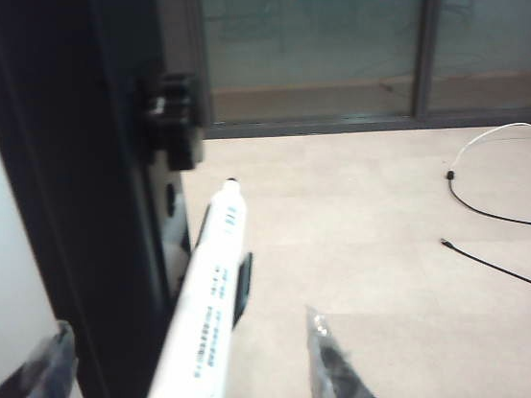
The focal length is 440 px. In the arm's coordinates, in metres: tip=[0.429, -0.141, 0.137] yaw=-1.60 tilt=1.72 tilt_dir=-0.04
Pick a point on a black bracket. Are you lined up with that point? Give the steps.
Black bracket: at (173, 129)
Going straight down, the gripper lands at: (191, 345)
Gap right in the image ≈ 0.001 m
Gap up in the image ≈ 0.010 m
Image right, in the arm's axes = (cos(yaw), sin(yaw)) = (cos(-1.60), sin(-1.60)) = (-0.029, -1.000)
Image up, in the arm's axes = (-sin(yaw), cos(yaw)) = (1.000, -0.029)
Move = gap right × image right + gap up × image up = 0.001 × (-0.029, -1.000) + 0.010 × (1.000, -0.029) = (0.010, -0.001) m
Target = tip + move = (0.429, -0.141) + (0.010, -0.001) = (0.439, -0.142) m
Length of the move = √(0.010² + (-0.001)²) = 0.010 m
Lined up (within 0.02 m)? 0.010 < 0.02, so yes
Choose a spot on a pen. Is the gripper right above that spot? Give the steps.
Pen: at (211, 293)
Going straight down, the gripper lands at: (191, 345)
Gap right in the image ≈ 0.004 m
Gap up in the image ≈ 0.016 m
Image right, in the arm's axes = (cos(yaw), sin(yaw)) = (cos(-1.60), sin(-1.60)) = (-0.029, -1.000)
Image up, in the arm's axes = (-sin(yaw), cos(yaw)) = (1.000, -0.029)
Move = gap right × image right + gap up × image up = 0.004 × (-0.029, -1.000) + 0.016 × (1.000, -0.029) = (0.016, -0.004) m
Target = tip + move = (0.429, -0.141) + (0.016, -0.004) = (0.445, -0.145) m
Length of the move = √(0.016² + (-0.004)²) = 0.016 m
Lined up (within 0.02 m)? 0.016 < 0.02, so yes
